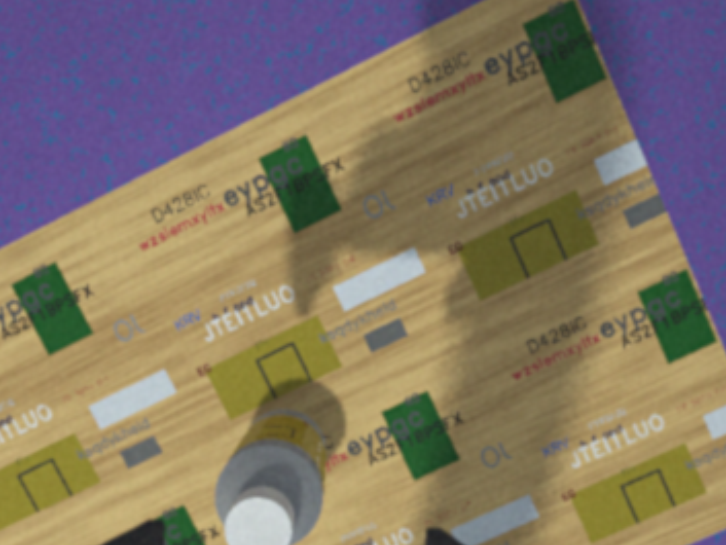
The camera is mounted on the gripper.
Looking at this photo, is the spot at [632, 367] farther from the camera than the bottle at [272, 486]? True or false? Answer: True
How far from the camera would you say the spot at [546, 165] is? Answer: 33.9 cm
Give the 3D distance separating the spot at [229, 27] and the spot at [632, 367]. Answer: 33.5 cm
